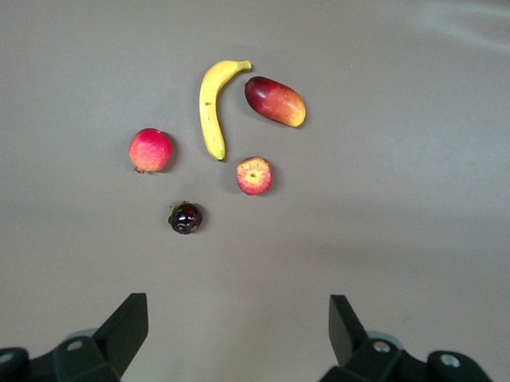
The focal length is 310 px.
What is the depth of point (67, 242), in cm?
63.6
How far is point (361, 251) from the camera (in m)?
0.631
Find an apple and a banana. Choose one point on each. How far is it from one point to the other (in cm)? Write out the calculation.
Apple: at (255, 177), depth ≈ 55.1 cm
Banana: at (211, 108), depth ≈ 56.5 cm
Gap across the image ≈ 15.0 cm
Depth gap = 56.5 - 55.1 = 1.4 cm
Total distance = sqrt(gap across the image^2 + depth gap^2) = sqrt(15.0^2 + 1.4^2) = 15.1 cm
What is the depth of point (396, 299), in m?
0.643
